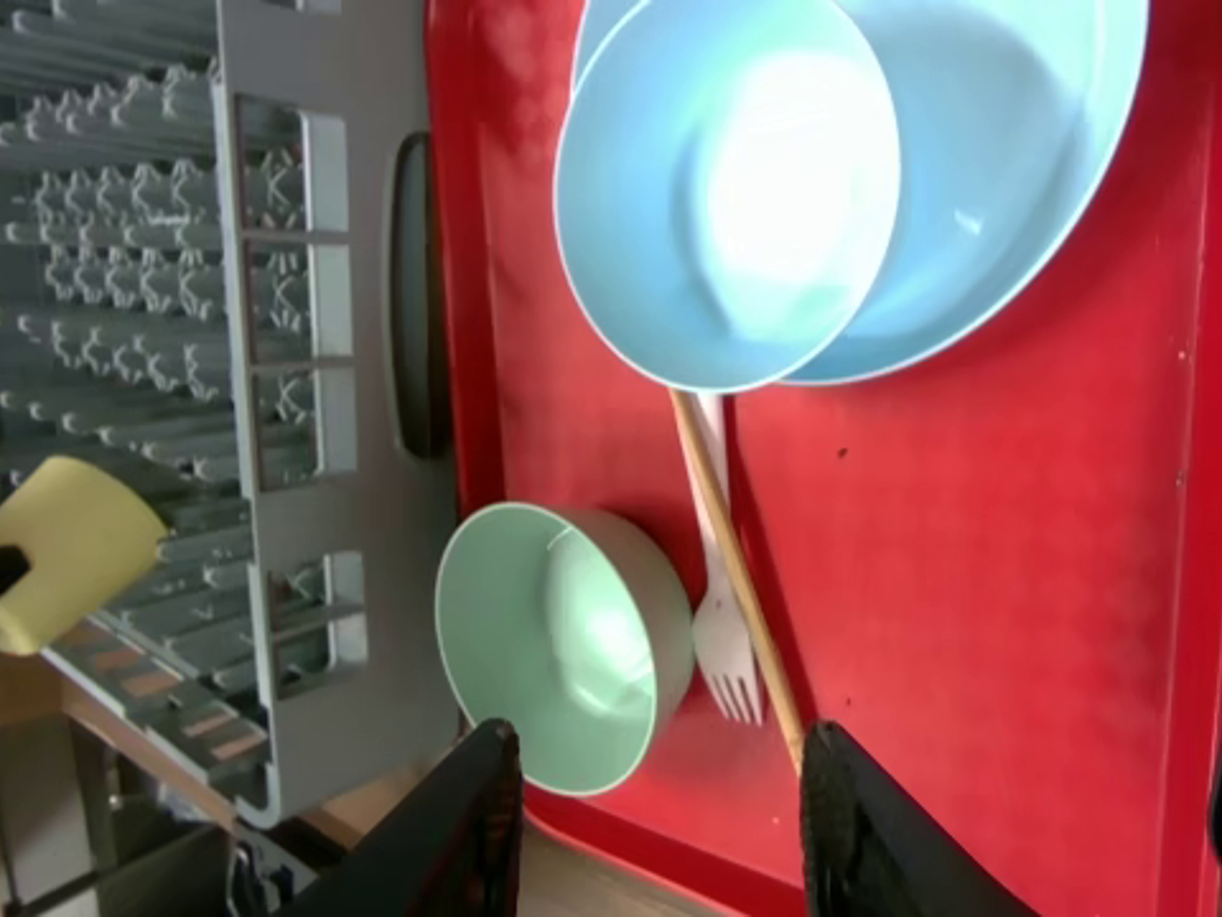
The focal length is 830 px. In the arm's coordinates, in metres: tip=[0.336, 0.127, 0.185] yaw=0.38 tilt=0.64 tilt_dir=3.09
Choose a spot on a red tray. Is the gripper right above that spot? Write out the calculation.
Red tray: at (999, 497)
Where the gripper would land: (1019, 481)
Error right in the image ≈ -0.006 m
Error up in the image ≈ -0.006 m
Image right, in the arm's axes = (cos(yaw), sin(yaw)) = (cos(0.38), sin(0.38)) = (0.929, 0.371)
Image up, in the arm's axes = (-sin(yaw), cos(yaw)) = (-0.371, 0.929)
Move = error right × image right + error up × image up = -0.006 × (0.929, 0.371) + (-0.006) × (-0.371, 0.929) = (-0.003, -0.008) m
New position = tip + move = (0.336, 0.127) + (-0.003, -0.008) = (0.333, 0.119) m
Distance to move = √((-0.003)² + (-0.008)²) = 0.009 m
Lined up (within 0.02 m)? 0.009 < 0.02, so yes
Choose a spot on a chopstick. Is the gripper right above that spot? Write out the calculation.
Chopstick: at (772, 666)
Where the gripper would land: (1019, 481)
Error right in the image ≈ -0.080 m
Error up in the image ≈ -0.078 m
Image right, in the arm's axes = (cos(yaw), sin(yaw)) = (cos(0.38), sin(0.38)) = (0.929, 0.371)
Image up, in the arm's axes = (-sin(yaw), cos(yaw)) = (-0.371, 0.929)
Move = error right × image right + error up × image up = -0.080 × (0.929, 0.371) + (-0.078) × (-0.371, 0.929) = (-0.045, -0.102) m
New position = tip + move = (0.336, 0.127) + (-0.045, -0.102) = (0.291, 0.025) m
Distance to move = √((-0.045)² + (-0.102)²) = 0.111 m
Lined up (within 0.02 m)? 0.111 ≥ 0.02, so no
